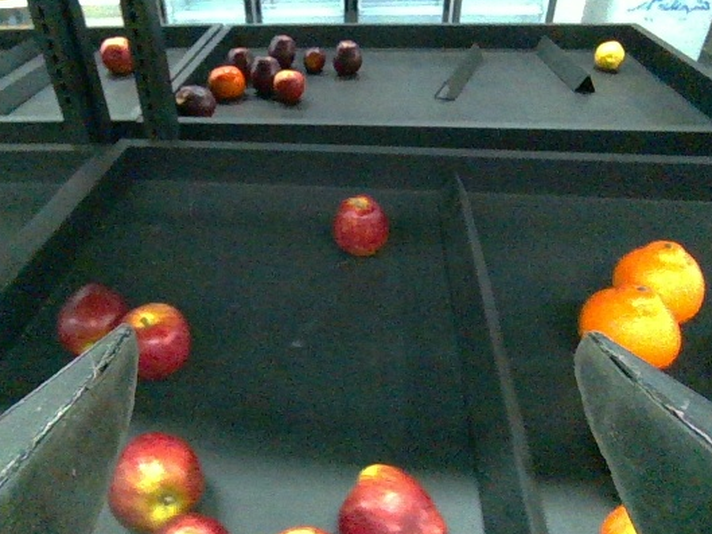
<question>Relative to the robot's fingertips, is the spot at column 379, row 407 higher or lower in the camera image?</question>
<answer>lower</answer>
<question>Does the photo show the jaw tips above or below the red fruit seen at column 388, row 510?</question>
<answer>above</answer>
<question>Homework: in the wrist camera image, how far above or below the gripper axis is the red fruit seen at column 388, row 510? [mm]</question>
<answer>down 324 millimeters</answer>
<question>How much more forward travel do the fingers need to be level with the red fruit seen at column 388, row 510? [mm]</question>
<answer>171 millimeters</answer>
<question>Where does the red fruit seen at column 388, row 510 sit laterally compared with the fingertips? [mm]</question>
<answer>right 50 millimeters</answer>
